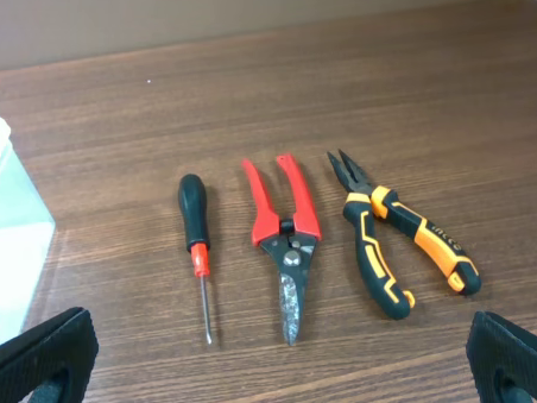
- aligned with the black-and-red screwdriver at 197,260 within 0.05 metres?
= no
- What is the projected distance from the fingertips to the black-and-red screwdriver at 197,260 along the approach direction, in m?
= 0.151
